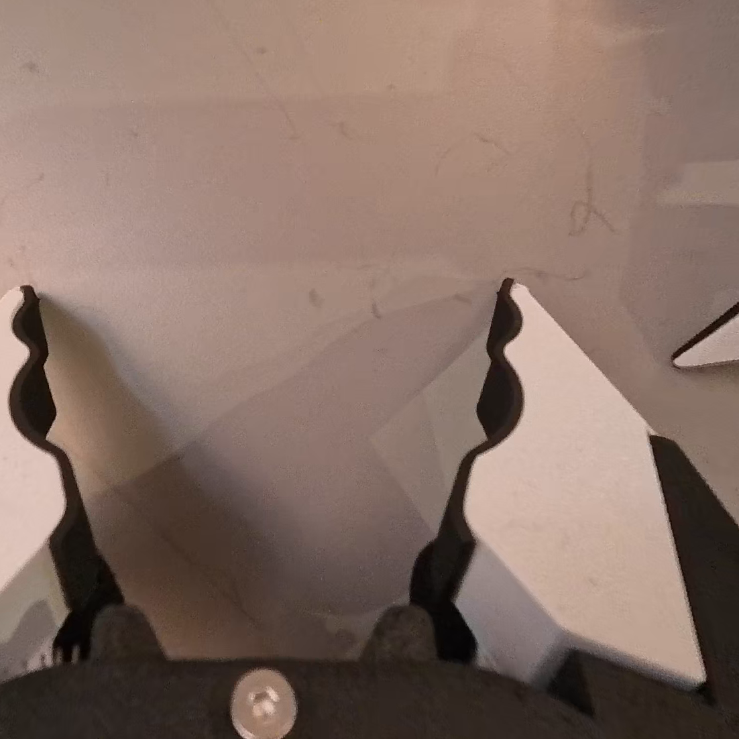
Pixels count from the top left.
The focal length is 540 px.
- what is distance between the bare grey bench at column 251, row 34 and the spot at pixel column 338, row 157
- around 4.7 cm
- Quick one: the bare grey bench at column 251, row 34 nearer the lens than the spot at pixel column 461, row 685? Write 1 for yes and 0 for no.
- 0
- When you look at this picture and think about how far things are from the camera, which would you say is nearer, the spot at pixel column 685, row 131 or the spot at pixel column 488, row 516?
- the spot at pixel column 488, row 516
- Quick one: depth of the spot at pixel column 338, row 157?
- around 15.1 cm
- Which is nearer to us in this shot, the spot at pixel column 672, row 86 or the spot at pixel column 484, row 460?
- the spot at pixel column 484, row 460
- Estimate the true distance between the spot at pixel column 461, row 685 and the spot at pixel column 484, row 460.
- around 3.4 cm
